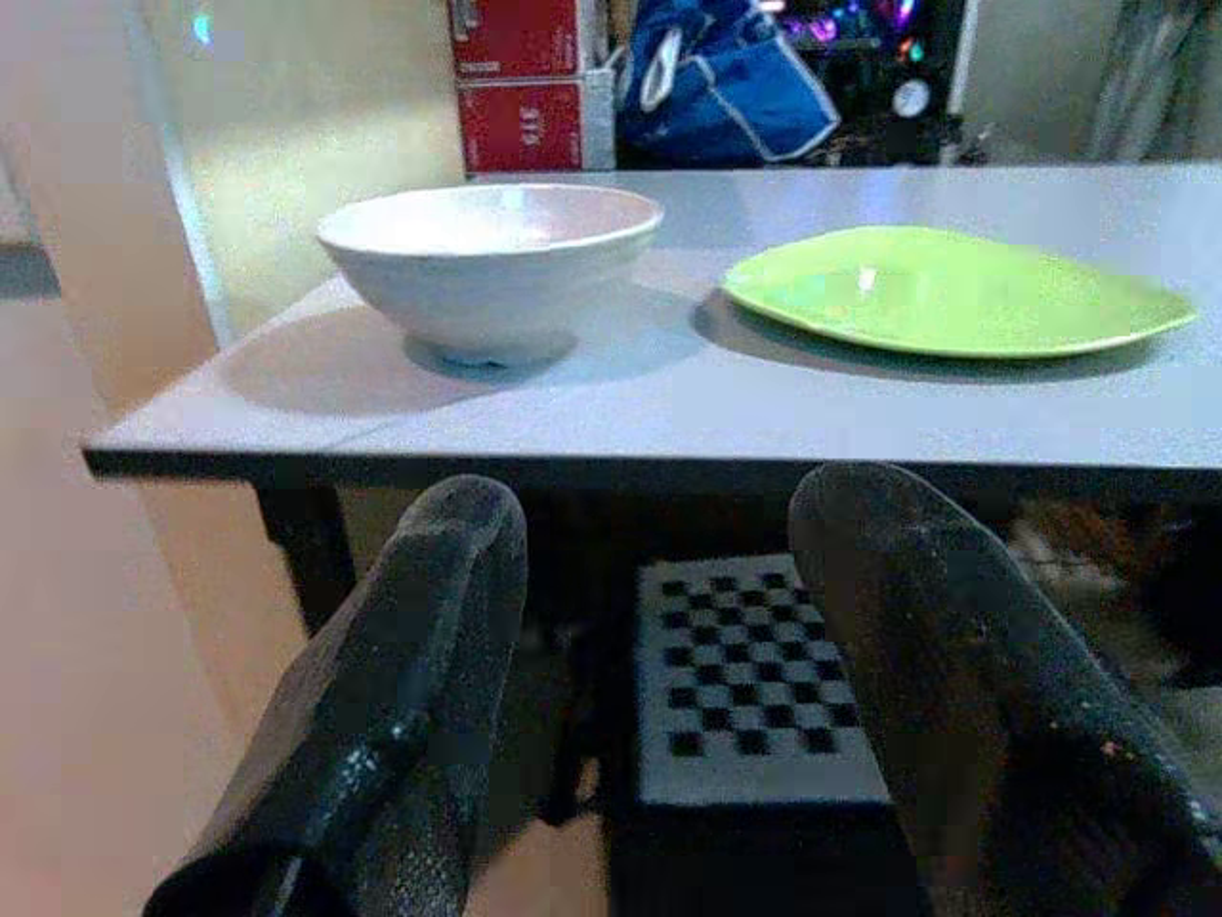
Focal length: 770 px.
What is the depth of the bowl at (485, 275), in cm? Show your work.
Actual span: about 12.0 cm
Edge pixels: (344, 275), (625, 275)
Span in the image = 625 - 344 = 281 px
Depth = focal length * actual span / span in the image = 770 * 12.0 / 281 = 32.9 cm
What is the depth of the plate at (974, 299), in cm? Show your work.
Actual span: about 21.6 cm
Edge pixels: (745, 261), (1163, 331)
Span in the image = sqrt((1163 - 745)^2 + (331 - 261)^2) = 424 px
Depth = focal length * actual span / span in the image = 770 * 21.6 / 424 = 39.2 cm
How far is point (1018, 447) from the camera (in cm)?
27.4
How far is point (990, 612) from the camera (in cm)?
6.5
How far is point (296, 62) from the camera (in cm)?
56.1
